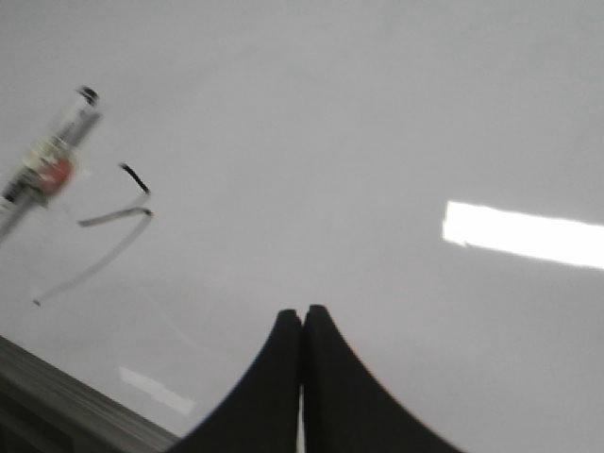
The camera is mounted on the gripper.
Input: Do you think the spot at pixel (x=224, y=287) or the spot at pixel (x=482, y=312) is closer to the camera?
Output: the spot at pixel (x=482, y=312)
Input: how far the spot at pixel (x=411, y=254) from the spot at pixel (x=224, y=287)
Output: 0.109 metres
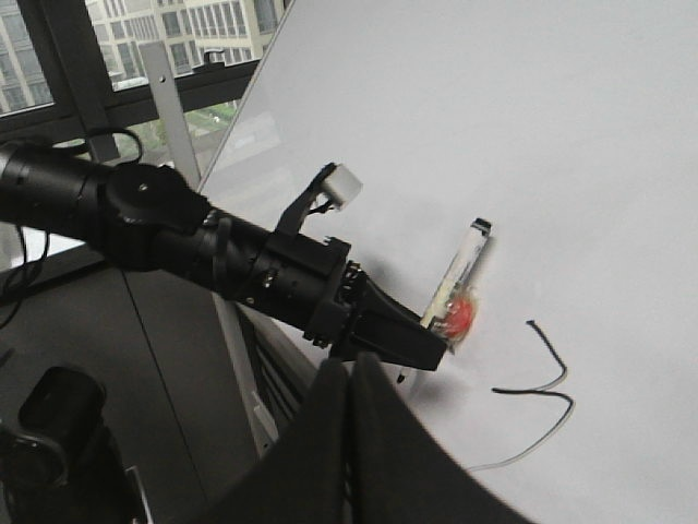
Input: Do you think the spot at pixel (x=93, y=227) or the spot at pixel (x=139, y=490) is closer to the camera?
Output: the spot at pixel (x=93, y=227)
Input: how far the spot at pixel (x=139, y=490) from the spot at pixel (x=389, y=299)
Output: 0.347 metres
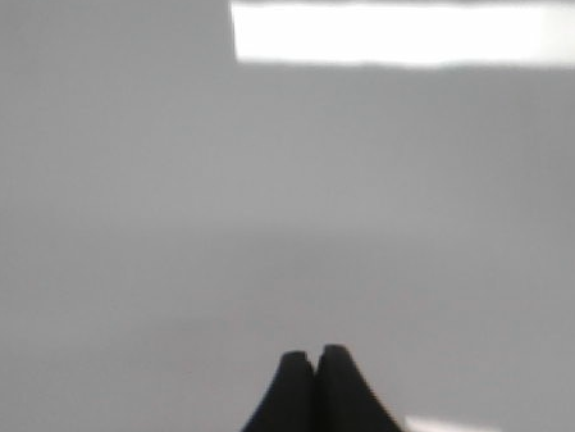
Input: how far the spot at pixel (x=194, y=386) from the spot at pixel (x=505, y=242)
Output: 0.109 metres
